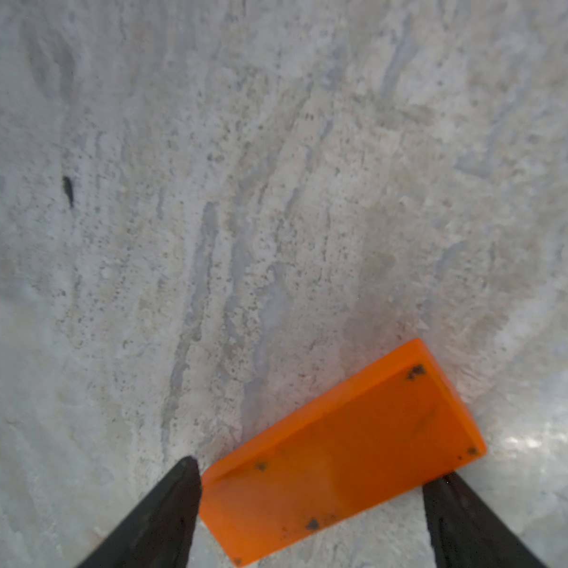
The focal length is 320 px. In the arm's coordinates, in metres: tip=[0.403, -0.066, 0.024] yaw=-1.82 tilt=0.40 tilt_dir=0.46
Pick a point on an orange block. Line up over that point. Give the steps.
Orange block: pixel (337, 457)
Where the gripper would land: (313, 468)
Offset right in the image ≈ 0.009 m
Offset up in the image ≈ 0.009 m
Image right, in the arm's axes = (cos(yaw), sin(yaw)) = (cos(-1.82), sin(-1.82)) = (-0.247, -0.969)
Image up, in the arm's axes = (-sin(yaw), cos(yaw)) = (0.969, -0.247)
Move = offset right × image right + offset up × image up = 0.009 × (-0.247, -0.969) + 0.009 × (0.969, -0.247) = (0.006, -0.011) m
New position = tip + move = (0.403, -0.066) + (0.006, -0.011) = (0.409, -0.077) m
Length of the move = √(0.006² + (-0.011)²) = 0.013 m
Lined up before the move (within 0.02 m)? 0.013 < 0.02, so yes
